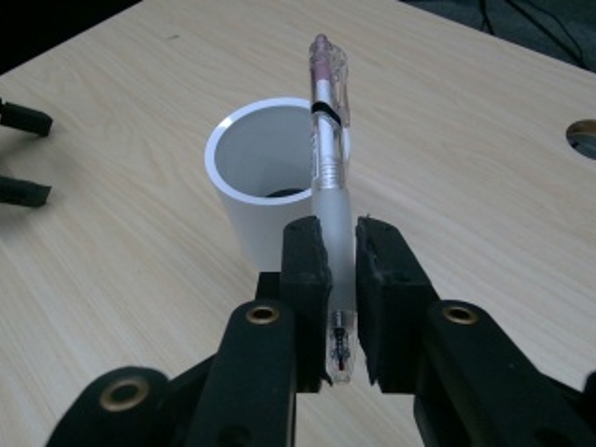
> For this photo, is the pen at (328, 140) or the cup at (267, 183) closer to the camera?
That's the pen.
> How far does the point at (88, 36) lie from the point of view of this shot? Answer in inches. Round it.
The camera is 20 in from the point at (88, 36).
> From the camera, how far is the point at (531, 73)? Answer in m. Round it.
0.39 m from the camera.
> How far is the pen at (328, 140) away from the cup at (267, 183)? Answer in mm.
I'd say 185 mm.
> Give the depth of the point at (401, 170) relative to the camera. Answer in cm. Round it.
Roughly 34 cm.
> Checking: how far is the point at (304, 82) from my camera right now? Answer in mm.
Around 418 mm.
